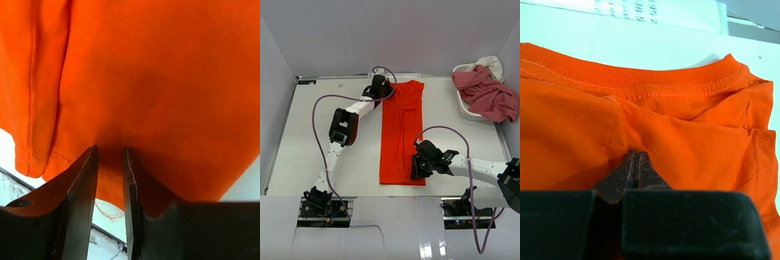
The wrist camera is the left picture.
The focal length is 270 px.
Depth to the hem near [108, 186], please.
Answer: approx. 165mm
